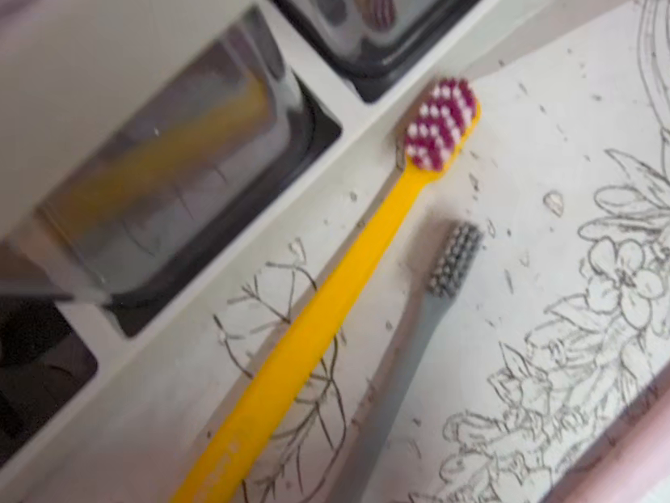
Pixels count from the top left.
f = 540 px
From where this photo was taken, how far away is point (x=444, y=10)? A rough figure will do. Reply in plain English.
The depth of point (x=444, y=10) is 13 centimetres.

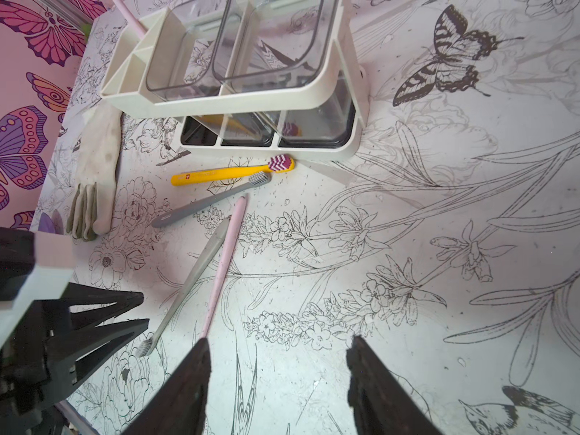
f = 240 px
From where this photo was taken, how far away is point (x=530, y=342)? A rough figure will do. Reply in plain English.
The depth of point (x=530, y=342) is 16 centimetres.

